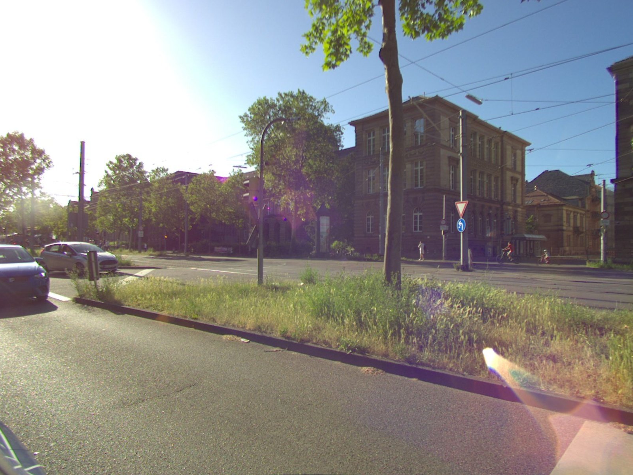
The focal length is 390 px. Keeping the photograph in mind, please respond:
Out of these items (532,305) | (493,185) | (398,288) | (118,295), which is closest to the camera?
(398,288)

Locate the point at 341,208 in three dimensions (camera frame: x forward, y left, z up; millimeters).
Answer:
(49290, -3140, 3583)

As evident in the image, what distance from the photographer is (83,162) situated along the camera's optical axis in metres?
24.3

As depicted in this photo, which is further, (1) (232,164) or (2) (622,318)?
(1) (232,164)

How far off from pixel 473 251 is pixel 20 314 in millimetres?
17234

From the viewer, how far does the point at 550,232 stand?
240 ft

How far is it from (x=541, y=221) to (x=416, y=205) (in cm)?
4491

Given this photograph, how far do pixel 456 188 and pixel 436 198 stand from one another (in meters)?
4.90

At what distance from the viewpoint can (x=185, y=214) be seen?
71.6 meters

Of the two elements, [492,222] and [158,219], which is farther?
[158,219]

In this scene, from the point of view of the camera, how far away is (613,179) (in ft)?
101

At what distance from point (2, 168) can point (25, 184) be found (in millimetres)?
2320

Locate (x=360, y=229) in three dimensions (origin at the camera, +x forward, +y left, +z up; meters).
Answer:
(48.38, -5.39, 0.91)

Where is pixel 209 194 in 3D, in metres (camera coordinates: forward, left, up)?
(52.78, 14.35, 5.63)

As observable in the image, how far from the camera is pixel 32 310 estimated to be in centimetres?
847

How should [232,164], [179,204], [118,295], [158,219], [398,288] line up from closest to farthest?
[398,288] < [118,295] < [232,164] < [179,204] < [158,219]

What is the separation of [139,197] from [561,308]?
50.2 metres

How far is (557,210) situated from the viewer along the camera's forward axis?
7262cm

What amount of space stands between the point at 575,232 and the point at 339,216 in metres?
53.2

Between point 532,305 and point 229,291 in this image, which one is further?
point 229,291

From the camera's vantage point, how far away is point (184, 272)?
55.8 ft

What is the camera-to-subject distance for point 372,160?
156 feet

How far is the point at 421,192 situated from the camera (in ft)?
138
